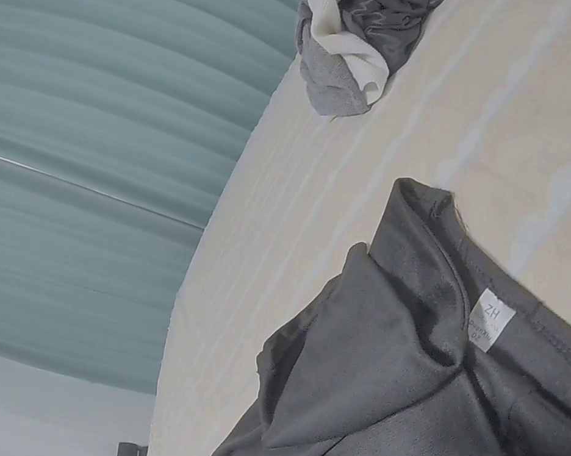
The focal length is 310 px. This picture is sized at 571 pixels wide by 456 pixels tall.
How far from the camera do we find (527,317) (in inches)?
3.90

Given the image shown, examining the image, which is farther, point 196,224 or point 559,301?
point 196,224

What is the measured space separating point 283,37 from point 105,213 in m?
1.267

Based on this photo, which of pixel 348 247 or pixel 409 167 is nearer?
pixel 409 167

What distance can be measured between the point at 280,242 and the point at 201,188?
1.416 m

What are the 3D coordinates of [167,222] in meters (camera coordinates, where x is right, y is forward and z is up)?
(-0.663, 1.786, 0.051)

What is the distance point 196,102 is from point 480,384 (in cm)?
167.3

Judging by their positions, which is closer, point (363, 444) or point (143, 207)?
point (363, 444)

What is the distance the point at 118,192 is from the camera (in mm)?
1670

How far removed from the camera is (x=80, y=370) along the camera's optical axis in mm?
2123

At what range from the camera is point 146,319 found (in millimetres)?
2047

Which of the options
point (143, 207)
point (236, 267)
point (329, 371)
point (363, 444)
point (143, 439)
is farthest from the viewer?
point (143, 439)

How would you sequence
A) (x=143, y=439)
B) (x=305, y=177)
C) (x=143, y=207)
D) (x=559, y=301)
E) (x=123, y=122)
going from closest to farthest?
1. (x=559, y=301)
2. (x=305, y=177)
3. (x=123, y=122)
4. (x=143, y=207)
5. (x=143, y=439)

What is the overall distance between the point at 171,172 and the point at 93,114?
0.494 meters

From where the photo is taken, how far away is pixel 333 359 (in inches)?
7.35

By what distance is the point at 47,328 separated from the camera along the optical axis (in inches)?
75.99

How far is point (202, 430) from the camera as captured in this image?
1.389 ft

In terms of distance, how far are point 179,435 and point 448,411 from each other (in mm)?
649

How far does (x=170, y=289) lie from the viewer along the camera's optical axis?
1974 millimetres

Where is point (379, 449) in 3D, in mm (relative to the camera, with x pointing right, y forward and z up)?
(44, 121, -104)

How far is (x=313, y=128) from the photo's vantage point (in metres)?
0.493

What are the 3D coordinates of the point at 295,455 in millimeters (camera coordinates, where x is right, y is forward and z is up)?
(3, 177, -152)

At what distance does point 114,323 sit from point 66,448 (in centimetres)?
104.0
